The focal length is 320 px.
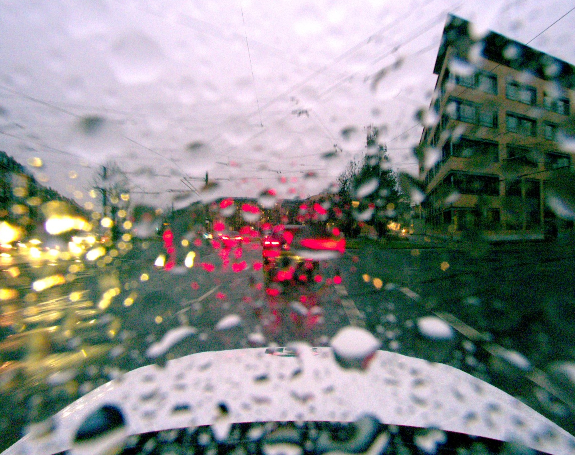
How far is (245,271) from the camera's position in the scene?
9.51 m

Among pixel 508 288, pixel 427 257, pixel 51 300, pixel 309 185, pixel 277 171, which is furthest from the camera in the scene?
pixel 277 171

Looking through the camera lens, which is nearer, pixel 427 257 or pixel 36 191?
pixel 427 257

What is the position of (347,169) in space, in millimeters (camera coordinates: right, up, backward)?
(5384, 5199, -29342)

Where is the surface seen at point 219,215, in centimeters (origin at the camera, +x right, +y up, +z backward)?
(-753, 125, -3548)

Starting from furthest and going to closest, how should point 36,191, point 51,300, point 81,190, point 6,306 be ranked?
1. point 36,191
2. point 81,190
3. point 51,300
4. point 6,306

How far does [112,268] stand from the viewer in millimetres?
27212

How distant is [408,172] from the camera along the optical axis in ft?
91.2

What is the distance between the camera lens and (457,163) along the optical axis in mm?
30939

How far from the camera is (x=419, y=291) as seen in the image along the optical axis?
7.39 m

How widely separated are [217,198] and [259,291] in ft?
89.1

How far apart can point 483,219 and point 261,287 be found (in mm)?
28173

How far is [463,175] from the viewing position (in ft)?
103

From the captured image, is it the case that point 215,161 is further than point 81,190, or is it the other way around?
point 81,190

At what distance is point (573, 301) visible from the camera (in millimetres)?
6397

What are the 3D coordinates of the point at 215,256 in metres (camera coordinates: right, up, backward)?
(-7.93, -3.10, -35.29)

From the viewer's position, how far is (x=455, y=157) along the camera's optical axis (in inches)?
1212

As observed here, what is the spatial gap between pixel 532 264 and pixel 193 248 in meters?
29.8

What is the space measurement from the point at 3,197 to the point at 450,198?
51.0m

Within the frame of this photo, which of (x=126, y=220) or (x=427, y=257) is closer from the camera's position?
(x=427, y=257)

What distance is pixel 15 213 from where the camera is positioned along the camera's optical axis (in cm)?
7102

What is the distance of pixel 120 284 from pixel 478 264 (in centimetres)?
2631

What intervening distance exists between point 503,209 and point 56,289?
38714mm
